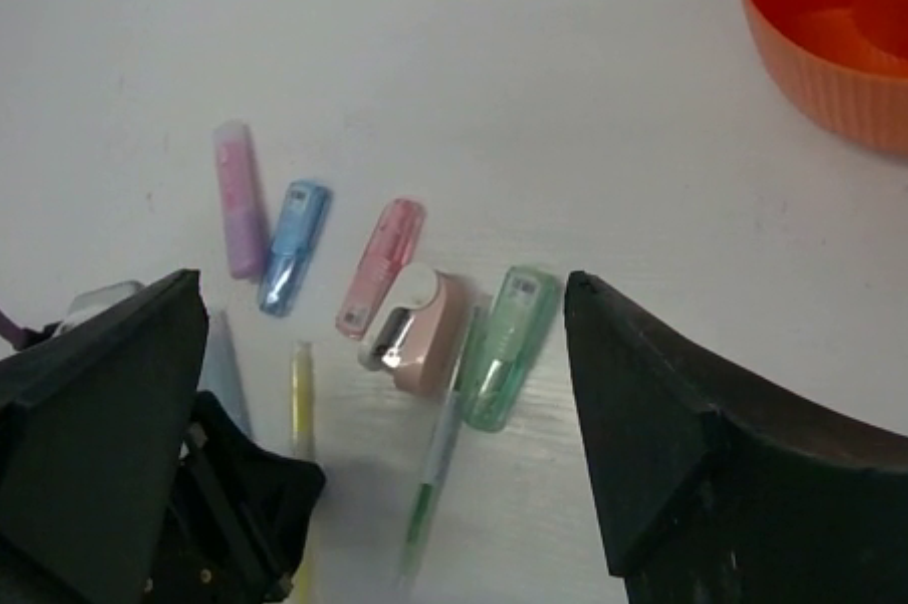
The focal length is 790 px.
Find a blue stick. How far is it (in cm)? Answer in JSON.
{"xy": [292, 247], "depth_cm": 48.2}
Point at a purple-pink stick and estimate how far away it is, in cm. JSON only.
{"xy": [240, 201], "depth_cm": 51.2}
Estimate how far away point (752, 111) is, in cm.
38.5
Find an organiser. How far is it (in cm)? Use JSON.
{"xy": [878, 97], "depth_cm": 28.4}
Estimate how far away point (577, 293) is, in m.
0.14
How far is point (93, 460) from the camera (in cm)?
9.8
